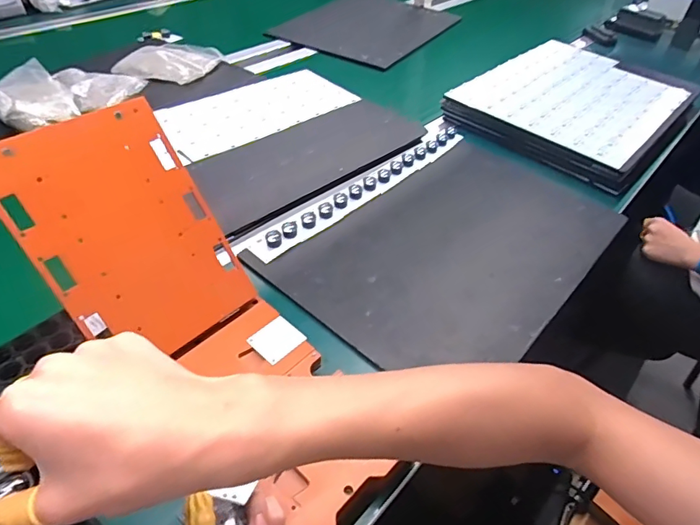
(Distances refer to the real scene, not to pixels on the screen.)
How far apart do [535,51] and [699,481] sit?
1.03 metres

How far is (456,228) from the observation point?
0.73 meters

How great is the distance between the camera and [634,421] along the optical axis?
29.8 cm

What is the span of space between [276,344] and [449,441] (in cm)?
25.7

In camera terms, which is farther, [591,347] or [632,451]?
[591,347]

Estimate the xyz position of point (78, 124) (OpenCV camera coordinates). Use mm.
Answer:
(-244, -125, 435)

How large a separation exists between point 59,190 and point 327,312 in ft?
0.97

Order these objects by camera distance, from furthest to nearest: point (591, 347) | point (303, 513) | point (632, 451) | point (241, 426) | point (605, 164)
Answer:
point (591, 347), point (605, 164), point (303, 513), point (632, 451), point (241, 426)

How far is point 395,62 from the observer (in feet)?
3.63

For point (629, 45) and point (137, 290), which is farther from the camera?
point (629, 45)

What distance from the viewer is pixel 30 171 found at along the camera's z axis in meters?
0.41

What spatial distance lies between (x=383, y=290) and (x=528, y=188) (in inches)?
13.43

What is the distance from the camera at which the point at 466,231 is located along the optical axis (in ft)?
2.38

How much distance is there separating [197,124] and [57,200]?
1.480ft

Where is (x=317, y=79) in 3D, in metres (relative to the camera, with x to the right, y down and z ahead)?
(-0.069, -0.391, 1.005)

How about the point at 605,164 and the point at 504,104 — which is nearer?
the point at 605,164

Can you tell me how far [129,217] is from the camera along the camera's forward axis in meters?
0.46

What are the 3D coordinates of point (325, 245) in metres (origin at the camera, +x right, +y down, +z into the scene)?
(-0.033, -0.024, 0.668)

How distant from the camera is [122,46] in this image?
1376 mm

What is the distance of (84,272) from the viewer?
17.04 inches

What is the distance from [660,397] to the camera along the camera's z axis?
1488mm

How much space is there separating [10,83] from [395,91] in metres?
0.80

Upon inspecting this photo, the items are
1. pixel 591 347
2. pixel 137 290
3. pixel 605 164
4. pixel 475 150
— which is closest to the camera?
pixel 137 290
